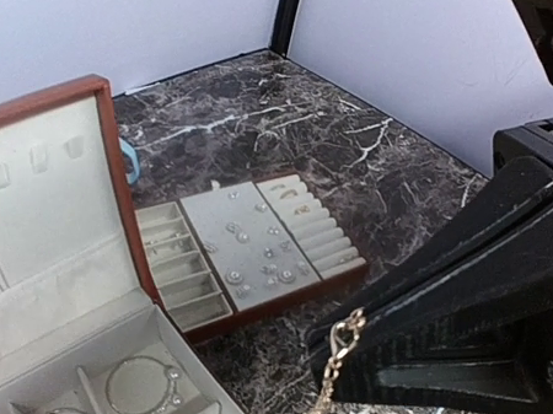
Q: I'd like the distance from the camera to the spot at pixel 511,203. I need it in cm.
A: 9.1 cm.
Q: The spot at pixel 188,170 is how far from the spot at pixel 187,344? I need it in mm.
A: 259 mm.
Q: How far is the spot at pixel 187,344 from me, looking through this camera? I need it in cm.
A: 30.7 cm.
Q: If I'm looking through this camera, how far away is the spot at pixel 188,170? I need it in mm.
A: 514 mm.
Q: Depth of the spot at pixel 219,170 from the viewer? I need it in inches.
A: 20.6 in.
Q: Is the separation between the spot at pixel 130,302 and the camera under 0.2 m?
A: No.
